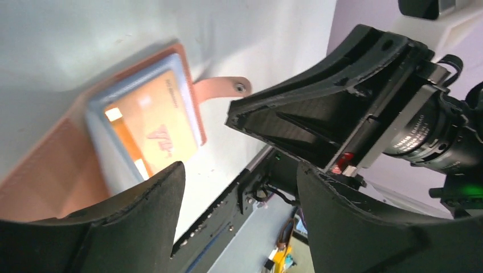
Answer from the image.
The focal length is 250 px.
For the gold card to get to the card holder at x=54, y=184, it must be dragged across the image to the left.
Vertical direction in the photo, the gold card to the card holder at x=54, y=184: down.
